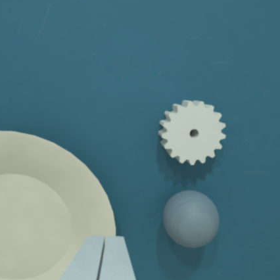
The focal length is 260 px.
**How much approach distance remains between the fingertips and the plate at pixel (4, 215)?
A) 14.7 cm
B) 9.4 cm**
B

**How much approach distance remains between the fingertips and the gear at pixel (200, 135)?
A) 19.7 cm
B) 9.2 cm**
B

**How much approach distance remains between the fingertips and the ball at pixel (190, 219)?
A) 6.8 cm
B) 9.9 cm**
A

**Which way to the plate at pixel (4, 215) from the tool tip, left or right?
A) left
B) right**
A

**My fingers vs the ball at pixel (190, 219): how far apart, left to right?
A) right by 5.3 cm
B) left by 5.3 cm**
A

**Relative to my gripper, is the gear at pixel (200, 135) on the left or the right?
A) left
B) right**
B

